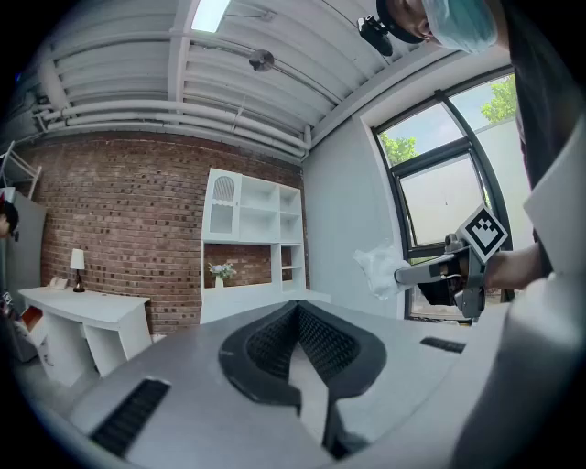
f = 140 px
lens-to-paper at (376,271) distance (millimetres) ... 232
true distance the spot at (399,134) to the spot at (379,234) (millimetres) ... 1240
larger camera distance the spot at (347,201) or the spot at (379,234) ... spot at (347,201)
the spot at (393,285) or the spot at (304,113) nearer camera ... spot at (393,285)
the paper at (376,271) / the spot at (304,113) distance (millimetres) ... 2180
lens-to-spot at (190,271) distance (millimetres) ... 1144
